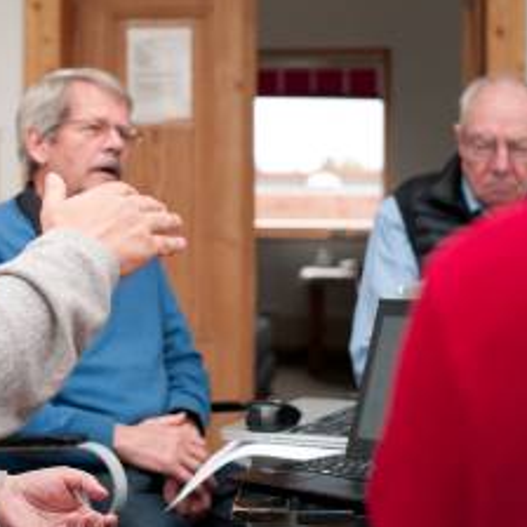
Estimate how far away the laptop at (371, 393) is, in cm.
158.3
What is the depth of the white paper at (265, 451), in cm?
164.6
